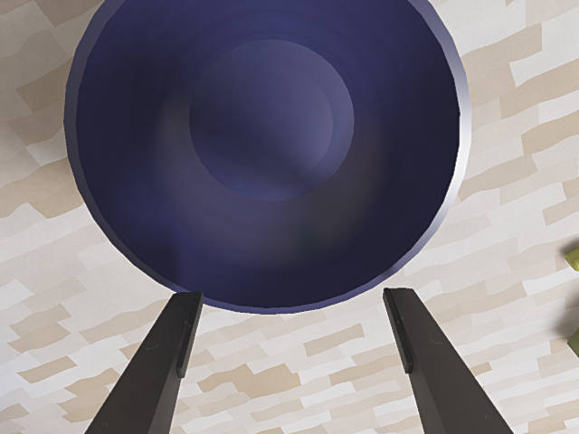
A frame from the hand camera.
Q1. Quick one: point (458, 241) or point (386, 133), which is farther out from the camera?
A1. Point (458, 241).

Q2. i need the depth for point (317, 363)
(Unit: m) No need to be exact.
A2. 0.21 m.

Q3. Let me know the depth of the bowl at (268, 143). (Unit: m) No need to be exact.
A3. 0.15 m.

